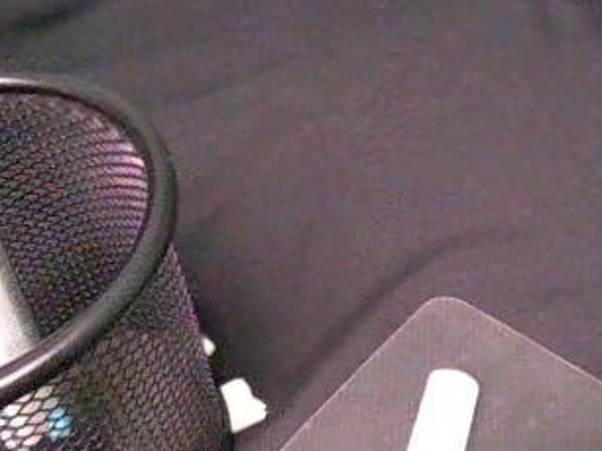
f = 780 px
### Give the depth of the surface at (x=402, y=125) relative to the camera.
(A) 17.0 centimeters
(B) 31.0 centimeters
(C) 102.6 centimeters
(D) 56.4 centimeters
B

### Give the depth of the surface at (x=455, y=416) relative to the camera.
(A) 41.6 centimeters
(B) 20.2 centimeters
B

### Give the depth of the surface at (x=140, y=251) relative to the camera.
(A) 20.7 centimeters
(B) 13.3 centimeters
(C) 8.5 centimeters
B

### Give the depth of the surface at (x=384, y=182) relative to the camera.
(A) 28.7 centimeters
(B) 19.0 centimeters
A

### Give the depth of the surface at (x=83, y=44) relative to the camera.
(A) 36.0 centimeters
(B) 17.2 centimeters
A

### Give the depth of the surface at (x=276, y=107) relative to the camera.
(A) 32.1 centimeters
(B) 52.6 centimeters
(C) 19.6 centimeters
A

